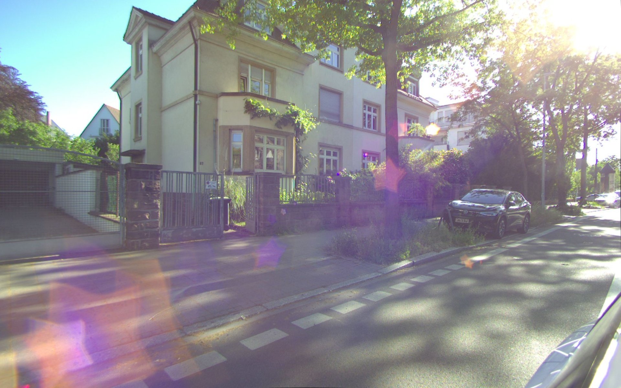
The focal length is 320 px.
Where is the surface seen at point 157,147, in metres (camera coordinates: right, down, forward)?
(-7.45, -2.05, 16.12)

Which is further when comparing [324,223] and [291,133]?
[291,133]

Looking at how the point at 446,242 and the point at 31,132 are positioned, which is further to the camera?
the point at 31,132

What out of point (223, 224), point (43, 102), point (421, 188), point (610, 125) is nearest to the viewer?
point (223, 224)

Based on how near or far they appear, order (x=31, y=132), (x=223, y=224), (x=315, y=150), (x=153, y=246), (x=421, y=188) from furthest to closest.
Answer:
1. (x=31, y=132)
2. (x=315, y=150)
3. (x=421, y=188)
4. (x=223, y=224)
5. (x=153, y=246)

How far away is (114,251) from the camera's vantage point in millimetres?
6663

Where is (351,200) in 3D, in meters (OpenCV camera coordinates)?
(1.73, 0.36, 12.31)

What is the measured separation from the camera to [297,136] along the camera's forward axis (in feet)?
53.0

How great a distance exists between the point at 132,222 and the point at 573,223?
18.7 meters

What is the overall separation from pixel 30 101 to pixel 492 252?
159ft

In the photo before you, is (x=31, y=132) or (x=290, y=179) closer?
(x=290, y=179)

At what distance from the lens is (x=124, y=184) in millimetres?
6933

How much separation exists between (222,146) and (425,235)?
28.6ft

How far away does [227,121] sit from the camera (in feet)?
43.8

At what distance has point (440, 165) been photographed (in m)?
20.7

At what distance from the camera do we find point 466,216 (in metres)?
10.9

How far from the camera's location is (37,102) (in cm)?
3922

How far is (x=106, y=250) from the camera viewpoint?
676cm

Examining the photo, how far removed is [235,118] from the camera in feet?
43.8

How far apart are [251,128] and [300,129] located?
110 inches

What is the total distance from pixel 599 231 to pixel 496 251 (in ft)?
24.7

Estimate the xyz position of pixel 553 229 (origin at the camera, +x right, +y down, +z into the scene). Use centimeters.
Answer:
(1008, 154, 1310)

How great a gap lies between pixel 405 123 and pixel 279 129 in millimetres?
13003
